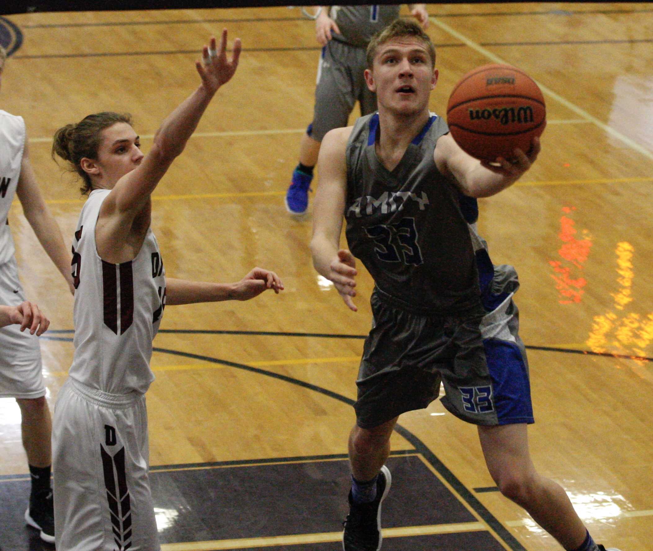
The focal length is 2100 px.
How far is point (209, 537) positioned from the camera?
331 inches

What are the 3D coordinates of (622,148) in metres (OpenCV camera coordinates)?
(2.58, -1.11, 18.30)

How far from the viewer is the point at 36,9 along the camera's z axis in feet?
25.9

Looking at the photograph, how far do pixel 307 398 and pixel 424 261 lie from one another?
340cm

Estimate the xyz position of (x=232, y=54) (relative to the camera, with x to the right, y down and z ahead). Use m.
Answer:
(-0.24, -0.57, 5.39)

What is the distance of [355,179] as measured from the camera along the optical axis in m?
7.53

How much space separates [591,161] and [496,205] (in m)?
1.95

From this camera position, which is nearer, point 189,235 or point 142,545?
point 142,545

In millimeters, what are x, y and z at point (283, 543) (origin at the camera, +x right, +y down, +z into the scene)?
(-172, 1069, 8367)

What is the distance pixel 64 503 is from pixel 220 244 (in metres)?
7.97

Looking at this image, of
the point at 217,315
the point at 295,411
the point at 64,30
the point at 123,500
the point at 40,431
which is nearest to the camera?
the point at 123,500

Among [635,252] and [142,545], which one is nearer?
[142,545]

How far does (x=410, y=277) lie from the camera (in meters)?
7.57

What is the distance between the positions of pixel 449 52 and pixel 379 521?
15.6m

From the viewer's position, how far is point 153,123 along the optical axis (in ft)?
61.0

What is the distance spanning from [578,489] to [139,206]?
373 centimetres

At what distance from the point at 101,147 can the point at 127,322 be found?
0.58 meters

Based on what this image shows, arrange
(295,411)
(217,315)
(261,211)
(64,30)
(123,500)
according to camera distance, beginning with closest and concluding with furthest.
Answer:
1. (123,500)
2. (295,411)
3. (217,315)
4. (261,211)
5. (64,30)

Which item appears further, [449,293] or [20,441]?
[20,441]

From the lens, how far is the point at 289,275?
1362 cm

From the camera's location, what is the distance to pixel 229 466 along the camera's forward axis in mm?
9484

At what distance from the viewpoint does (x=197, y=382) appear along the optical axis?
11.0m

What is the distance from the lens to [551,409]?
10586mm
